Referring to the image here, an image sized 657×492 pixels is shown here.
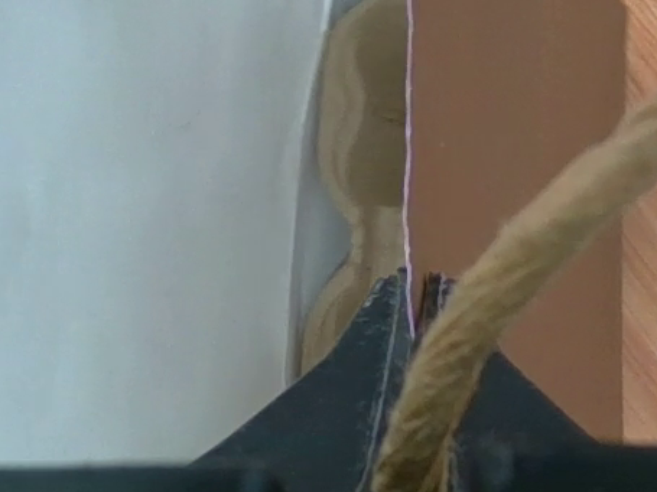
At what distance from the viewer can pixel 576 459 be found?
0.03 metres

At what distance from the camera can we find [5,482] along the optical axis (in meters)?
0.04

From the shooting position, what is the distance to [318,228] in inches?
15.84

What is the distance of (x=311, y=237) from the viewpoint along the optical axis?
40.1 centimetres

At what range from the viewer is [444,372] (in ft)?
0.27

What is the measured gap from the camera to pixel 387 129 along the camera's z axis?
15.26 inches

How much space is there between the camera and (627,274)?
40.9cm

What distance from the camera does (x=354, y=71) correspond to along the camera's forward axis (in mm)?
388
